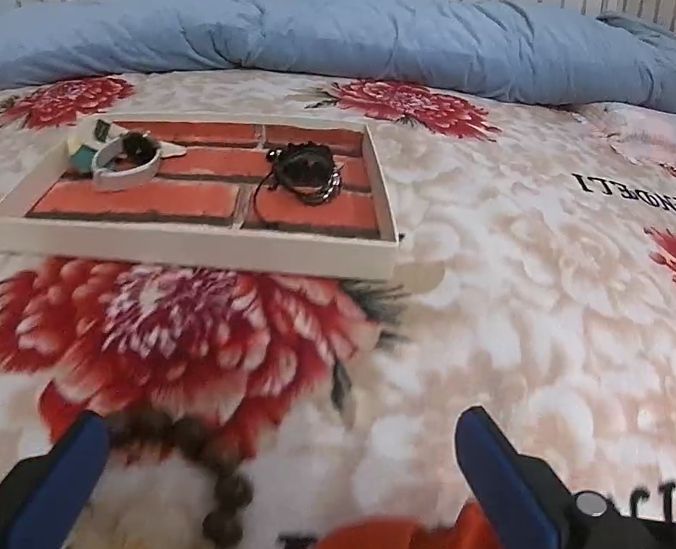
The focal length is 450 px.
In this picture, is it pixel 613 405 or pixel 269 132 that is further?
pixel 269 132

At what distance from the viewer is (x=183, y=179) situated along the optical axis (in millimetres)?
410

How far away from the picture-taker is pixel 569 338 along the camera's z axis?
0.960 feet

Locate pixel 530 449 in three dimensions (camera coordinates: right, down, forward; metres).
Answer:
(0.110, 0.096, 0.221)

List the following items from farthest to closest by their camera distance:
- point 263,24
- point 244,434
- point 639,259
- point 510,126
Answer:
point 263,24, point 510,126, point 639,259, point 244,434

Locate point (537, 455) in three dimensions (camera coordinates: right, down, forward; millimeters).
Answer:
(114, 98, 218)

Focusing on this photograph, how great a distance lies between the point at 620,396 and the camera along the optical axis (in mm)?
255

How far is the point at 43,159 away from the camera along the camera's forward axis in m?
0.362

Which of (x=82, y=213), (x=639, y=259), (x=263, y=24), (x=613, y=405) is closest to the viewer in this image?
(x=613, y=405)

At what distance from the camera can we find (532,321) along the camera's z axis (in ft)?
0.996

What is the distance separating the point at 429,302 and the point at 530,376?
0.091 meters

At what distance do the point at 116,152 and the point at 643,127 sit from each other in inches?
35.11

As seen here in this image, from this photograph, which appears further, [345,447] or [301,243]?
[301,243]

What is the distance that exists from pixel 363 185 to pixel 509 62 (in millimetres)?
530

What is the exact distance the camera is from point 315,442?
222 millimetres

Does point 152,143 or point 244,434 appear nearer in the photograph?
point 244,434

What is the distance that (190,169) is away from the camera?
1.404ft

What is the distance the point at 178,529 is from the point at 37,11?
1.082m

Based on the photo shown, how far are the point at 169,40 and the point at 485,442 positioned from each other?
83.4 centimetres

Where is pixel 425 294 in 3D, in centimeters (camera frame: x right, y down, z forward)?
(6.4, 1.4, 32.2)

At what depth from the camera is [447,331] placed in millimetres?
294

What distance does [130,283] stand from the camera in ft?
0.952

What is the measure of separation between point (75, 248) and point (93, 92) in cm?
48.5
